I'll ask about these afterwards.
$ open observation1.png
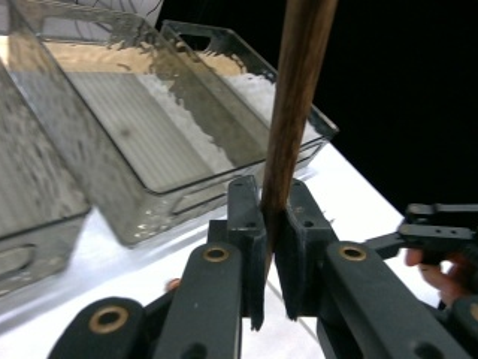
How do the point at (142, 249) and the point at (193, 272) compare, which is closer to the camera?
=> the point at (193, 272)
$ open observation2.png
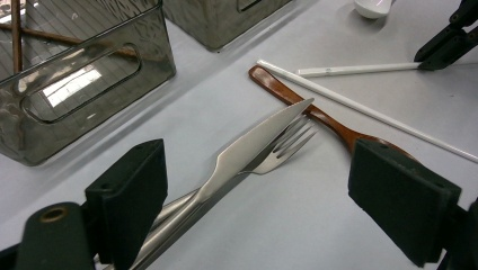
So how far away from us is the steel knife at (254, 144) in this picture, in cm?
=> 19 cm
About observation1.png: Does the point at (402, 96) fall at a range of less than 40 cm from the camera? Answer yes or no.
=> no
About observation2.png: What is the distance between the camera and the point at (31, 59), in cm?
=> 25 cm
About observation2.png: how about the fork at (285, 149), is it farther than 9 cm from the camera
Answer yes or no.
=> yes
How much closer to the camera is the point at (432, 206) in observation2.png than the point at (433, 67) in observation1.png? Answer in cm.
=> 66 cm
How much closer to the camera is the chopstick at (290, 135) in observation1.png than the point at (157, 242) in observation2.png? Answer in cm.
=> 10 cm
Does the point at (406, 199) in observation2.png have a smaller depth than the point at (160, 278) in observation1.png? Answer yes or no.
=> yes
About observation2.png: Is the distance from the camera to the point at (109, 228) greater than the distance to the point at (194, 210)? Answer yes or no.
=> no
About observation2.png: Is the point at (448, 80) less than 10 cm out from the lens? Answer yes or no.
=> no
